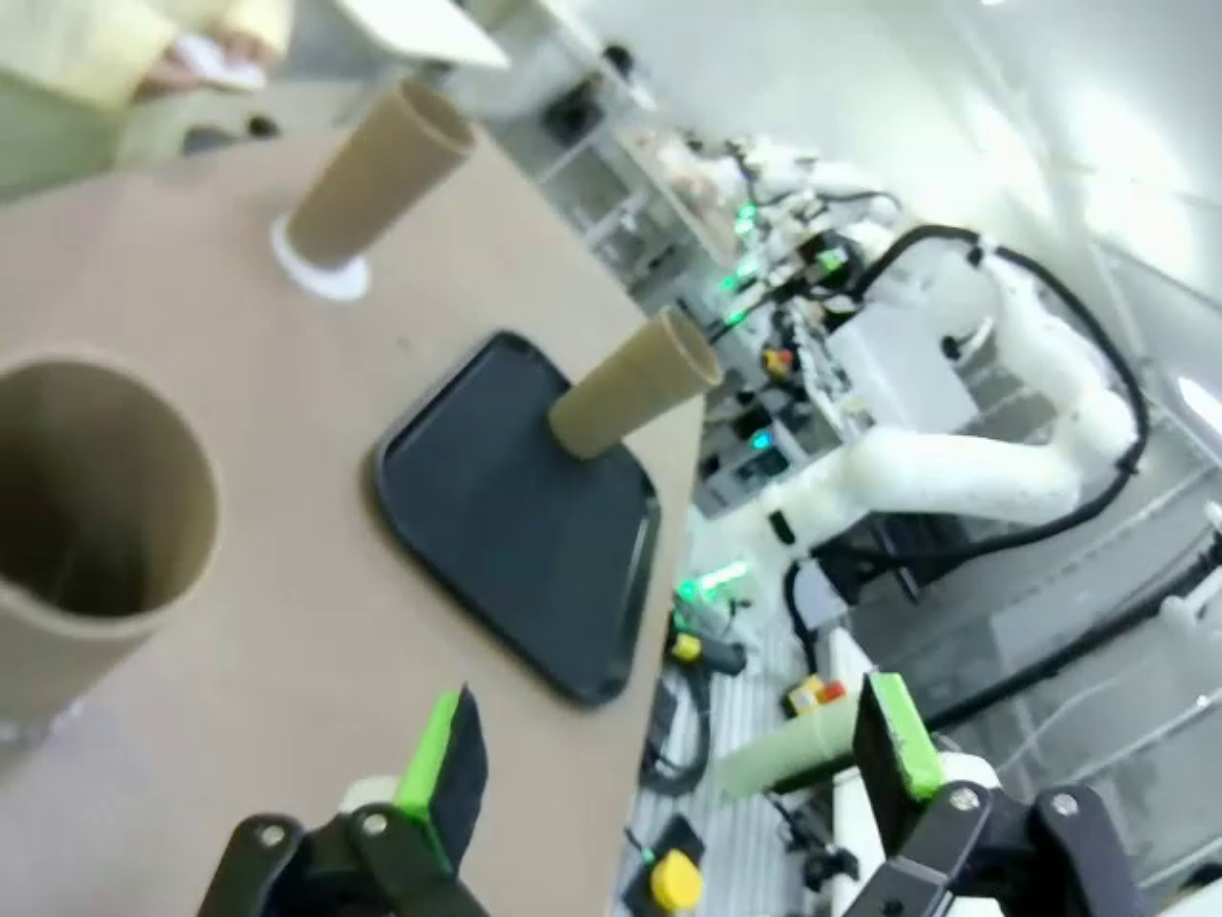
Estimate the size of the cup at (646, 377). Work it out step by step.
Actual span: about 17.3 cm
Opposite edges: (557, 440), (703, 338)
Apparent span = sqrt((703 - 557)^2 + (440 - 338)^2) = 178 px
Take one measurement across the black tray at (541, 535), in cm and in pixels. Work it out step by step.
Actual span: about 26.1 cm
Opposite edges: (426, 402), (639, 621)
Apparent span = sqrt((639 - 426)^2 + (621 - 402)^2) = 305 px
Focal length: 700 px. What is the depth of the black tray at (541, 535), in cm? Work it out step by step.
Depth = focal length * actual span / apparent span = 700 * 26.1 / 305 = 59.9 cm
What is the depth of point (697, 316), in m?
2.410
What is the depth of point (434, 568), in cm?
44.9
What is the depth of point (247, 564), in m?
0.345
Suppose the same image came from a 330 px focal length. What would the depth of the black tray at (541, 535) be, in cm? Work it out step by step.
Depth = focal length * actual span / apparent span = 330 * 26.1 / 305 = 28.2 cm
